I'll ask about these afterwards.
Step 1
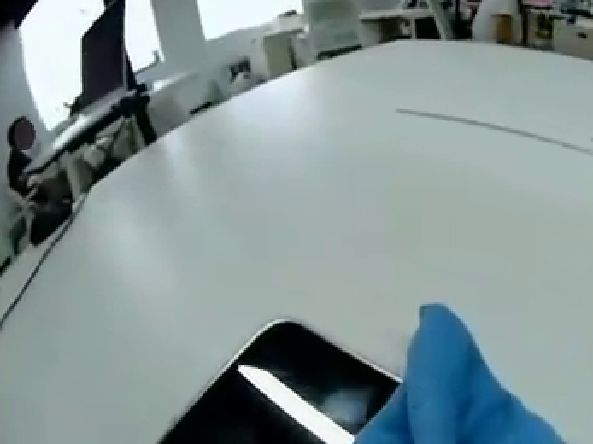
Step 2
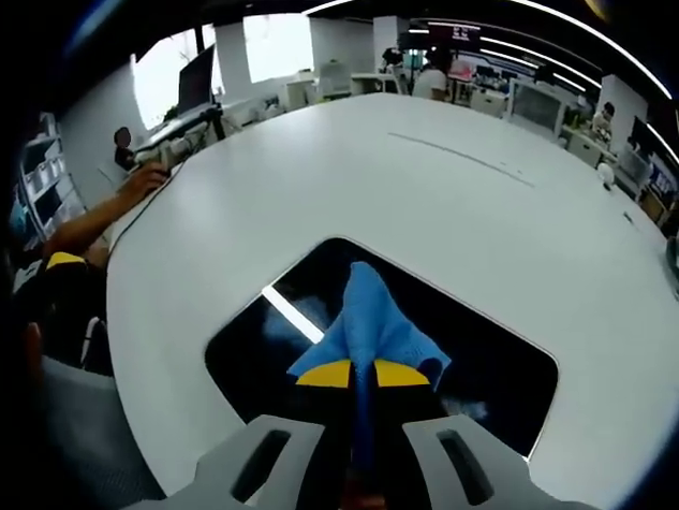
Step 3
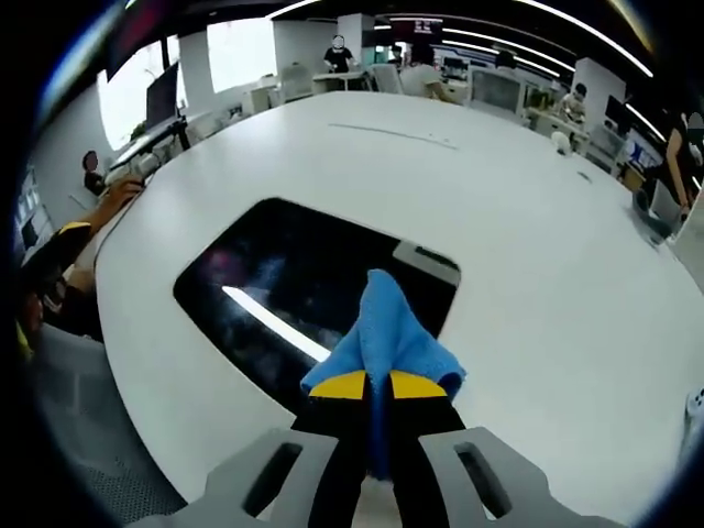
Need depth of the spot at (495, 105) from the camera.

about 120.9 cm

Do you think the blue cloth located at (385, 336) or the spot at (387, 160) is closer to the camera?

the blue cloth located at (385, 336)

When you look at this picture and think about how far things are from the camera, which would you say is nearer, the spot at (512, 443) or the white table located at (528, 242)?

the spot at (512, 443)

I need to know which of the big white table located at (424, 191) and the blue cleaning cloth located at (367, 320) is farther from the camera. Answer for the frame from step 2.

the big white table

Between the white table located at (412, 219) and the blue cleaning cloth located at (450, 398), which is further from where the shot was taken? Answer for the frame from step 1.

the white table

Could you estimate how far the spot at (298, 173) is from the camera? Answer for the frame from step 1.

about 33.9 cm

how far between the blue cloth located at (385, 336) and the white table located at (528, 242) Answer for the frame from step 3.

about 20.2 cm

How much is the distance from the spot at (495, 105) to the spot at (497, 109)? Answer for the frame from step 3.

about 3.9 cm

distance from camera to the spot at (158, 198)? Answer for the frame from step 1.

about 41.1 cm

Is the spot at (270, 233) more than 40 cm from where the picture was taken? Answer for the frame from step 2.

no

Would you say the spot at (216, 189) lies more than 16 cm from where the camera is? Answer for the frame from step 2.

yes

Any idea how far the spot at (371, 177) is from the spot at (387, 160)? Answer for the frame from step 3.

about 6.3 cm

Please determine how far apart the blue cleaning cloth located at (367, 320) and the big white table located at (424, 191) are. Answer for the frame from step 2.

about 19.6 cm

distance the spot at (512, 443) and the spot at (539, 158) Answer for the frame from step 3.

about 58.9 cm

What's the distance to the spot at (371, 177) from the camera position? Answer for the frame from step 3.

about 28.1 cm

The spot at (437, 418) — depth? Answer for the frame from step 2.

about 5.8 cm

